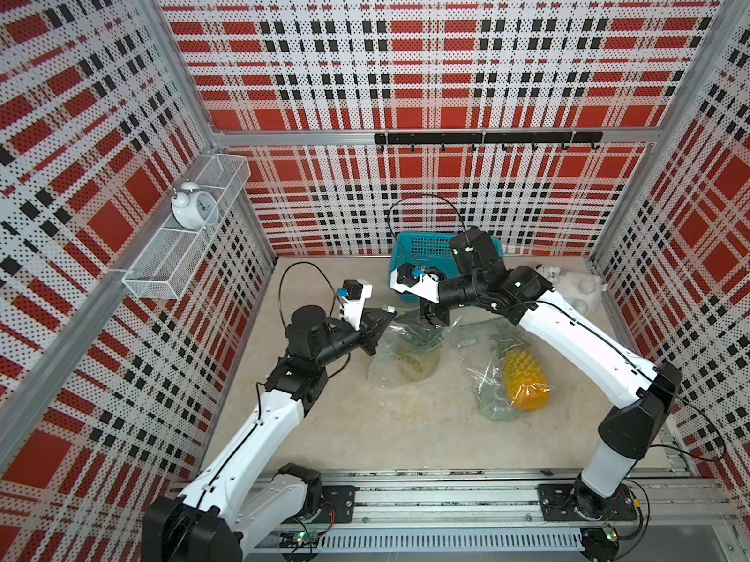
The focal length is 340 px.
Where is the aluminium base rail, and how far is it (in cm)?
(448, 515), 74.1 cm
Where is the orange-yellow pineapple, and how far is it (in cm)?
(527, 380), 82.6 cm
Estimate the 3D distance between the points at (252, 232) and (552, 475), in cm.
111.1
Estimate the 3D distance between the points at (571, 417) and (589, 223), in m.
0.658
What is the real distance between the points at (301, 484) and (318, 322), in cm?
31.4
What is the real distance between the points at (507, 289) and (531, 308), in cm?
4.4
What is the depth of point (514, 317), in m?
0.527
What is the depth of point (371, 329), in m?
0.639
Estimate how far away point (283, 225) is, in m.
1.165
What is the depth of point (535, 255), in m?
1.277
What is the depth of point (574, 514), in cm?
73.2
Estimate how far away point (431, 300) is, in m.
0.604
